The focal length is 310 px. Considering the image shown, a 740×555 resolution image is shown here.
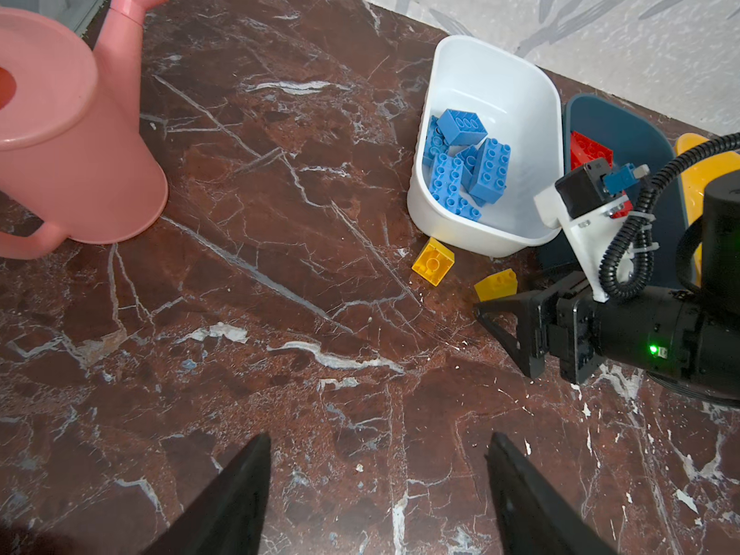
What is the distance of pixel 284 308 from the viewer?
0.289m

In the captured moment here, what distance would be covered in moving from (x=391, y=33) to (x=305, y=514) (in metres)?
0.541

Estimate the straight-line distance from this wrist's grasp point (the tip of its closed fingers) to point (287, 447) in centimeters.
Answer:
19.2

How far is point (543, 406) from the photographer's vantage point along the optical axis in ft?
1.032

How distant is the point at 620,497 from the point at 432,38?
0.578 metres

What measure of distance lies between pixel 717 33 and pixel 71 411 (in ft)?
2.856

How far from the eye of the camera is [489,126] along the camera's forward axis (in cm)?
42.2

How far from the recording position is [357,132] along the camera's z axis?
37.0 cm

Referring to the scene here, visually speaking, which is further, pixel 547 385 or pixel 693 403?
pixel 693 403

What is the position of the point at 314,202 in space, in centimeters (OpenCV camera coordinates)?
(-5.8, -7.4, 32.9)

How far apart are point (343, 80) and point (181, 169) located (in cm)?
21.8

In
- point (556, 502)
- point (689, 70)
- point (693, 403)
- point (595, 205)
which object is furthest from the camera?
point (689, 70)

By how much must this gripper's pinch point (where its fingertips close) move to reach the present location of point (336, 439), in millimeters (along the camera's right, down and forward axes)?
(-31, 79, 170)

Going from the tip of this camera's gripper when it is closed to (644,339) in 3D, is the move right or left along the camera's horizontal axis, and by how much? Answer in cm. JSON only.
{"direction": "right", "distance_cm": 18.0}

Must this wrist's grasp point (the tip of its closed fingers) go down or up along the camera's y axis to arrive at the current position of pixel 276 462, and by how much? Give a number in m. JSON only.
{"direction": "down", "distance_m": 0.088}

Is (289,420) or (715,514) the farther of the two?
(715,514)

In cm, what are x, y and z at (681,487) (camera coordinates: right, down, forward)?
(32.8, 20.7, 31.9)

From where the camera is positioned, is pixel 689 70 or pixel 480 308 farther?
pixel 689 70

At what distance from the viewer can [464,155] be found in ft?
1.221

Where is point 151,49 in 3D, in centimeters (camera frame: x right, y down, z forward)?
(-23.9, -23.5, 34.5)

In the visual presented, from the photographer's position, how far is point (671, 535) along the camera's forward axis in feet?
0.986

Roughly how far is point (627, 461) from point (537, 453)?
0.351 ft

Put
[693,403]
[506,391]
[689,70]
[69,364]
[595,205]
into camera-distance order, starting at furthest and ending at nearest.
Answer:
[689,70] → [693,403] → [506,391] → [69,364] → [595,205]

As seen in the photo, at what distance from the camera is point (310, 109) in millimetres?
366

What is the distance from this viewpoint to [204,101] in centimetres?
33.9

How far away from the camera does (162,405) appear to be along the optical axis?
0.247 metres

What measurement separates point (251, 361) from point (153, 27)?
14.60 inches
